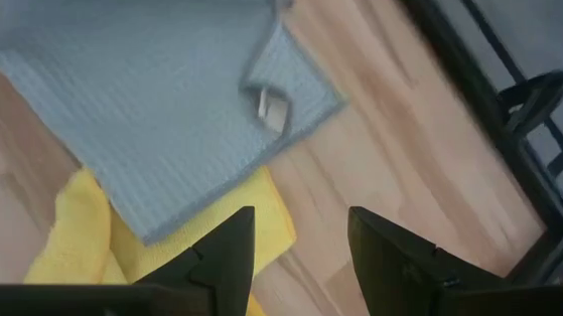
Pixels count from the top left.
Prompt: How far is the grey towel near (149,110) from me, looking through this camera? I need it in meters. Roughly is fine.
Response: approx. 0.23 m

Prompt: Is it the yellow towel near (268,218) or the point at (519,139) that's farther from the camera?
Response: the point at (519,139)

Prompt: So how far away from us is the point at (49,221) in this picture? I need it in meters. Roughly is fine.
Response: approx. 0.20 m

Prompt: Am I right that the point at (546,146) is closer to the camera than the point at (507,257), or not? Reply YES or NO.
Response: NO

